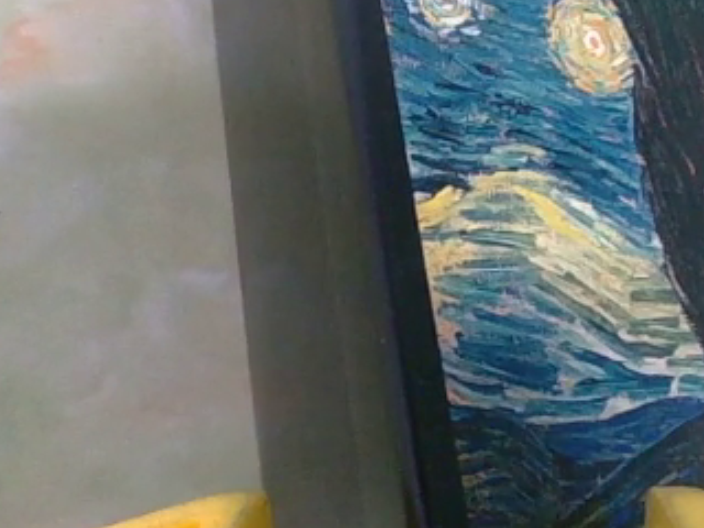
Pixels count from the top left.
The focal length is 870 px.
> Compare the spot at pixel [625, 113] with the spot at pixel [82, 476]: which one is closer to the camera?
Pretty sure it's the spot at pixel [625, 113].
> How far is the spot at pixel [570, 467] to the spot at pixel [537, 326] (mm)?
~16 mm
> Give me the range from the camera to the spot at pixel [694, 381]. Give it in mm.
About 101 mm from the camera.
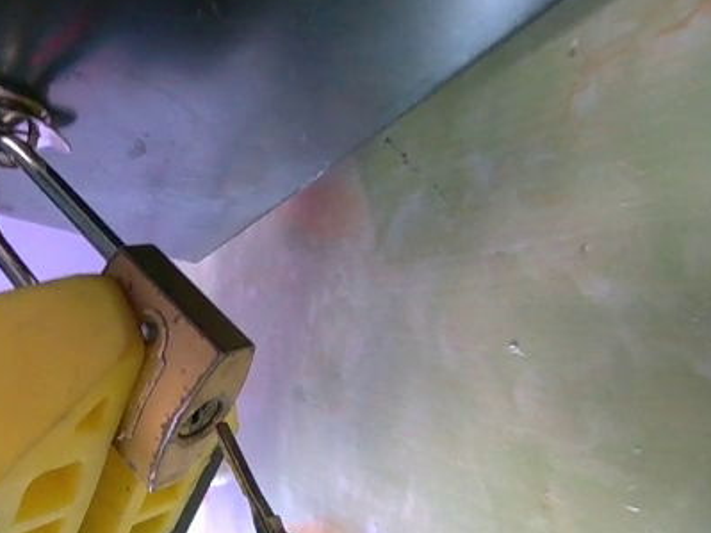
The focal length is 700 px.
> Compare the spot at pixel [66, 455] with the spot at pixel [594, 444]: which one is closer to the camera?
Pretty sure it's the spot at pixel [66, 455].
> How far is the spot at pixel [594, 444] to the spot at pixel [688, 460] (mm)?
~19 mm
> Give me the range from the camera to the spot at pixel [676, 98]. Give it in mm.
About 108 mm from the camera.
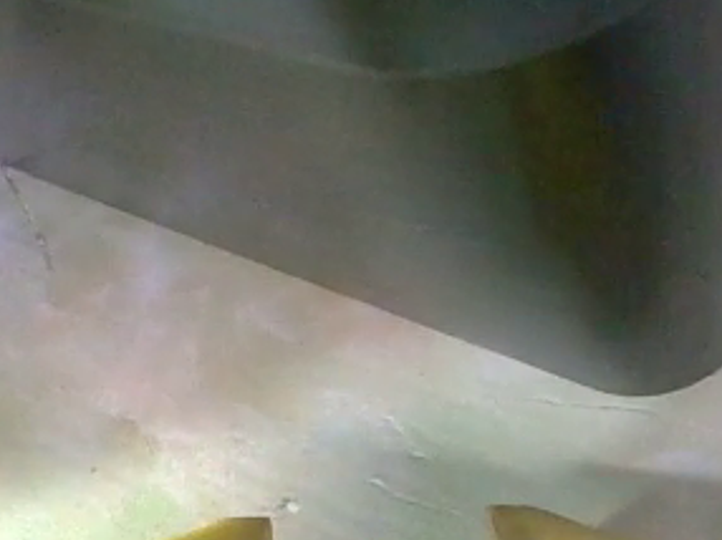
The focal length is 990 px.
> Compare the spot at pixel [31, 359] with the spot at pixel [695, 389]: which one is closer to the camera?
Pretty sure it's the spot at pixel [695, 389].
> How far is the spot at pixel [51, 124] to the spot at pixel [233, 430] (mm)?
~41 mm
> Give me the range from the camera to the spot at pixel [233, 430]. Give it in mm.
About 117 mm from the camera.
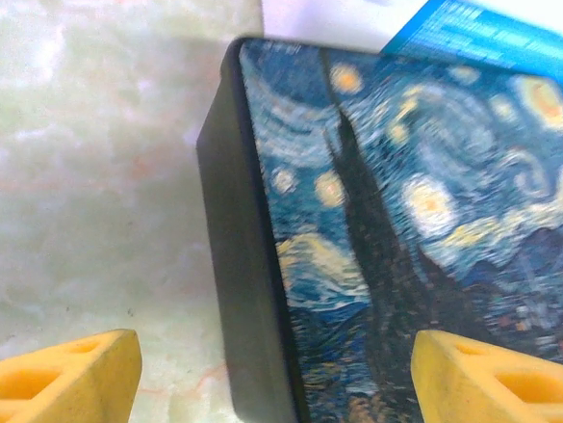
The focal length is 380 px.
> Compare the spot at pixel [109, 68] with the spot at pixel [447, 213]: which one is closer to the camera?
Pretty sure it's the spot at pixel [447, 213].
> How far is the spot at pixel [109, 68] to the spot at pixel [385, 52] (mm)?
~171 mm
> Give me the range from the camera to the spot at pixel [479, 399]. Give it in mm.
About 66 mm from the camera.
